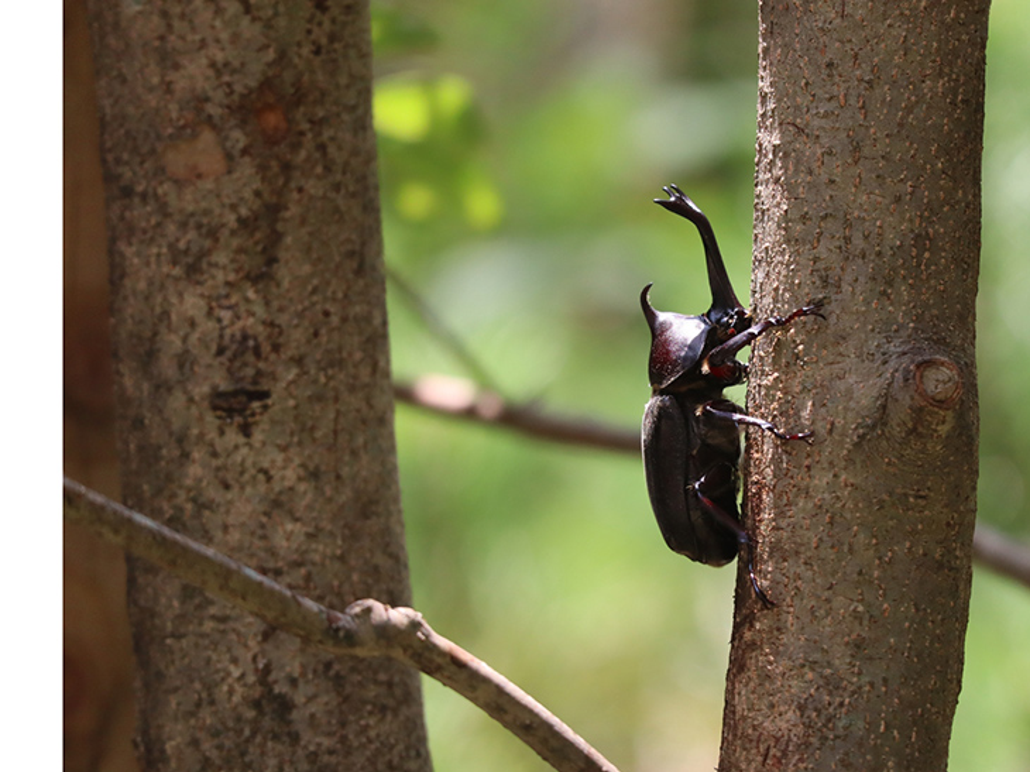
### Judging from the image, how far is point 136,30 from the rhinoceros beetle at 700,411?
4.9 inches

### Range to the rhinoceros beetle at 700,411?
11.5 inches

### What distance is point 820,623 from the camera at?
9.5 inches

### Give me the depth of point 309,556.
11.3 inches

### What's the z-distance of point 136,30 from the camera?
11.3 inches

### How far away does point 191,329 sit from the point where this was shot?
11.2 inches

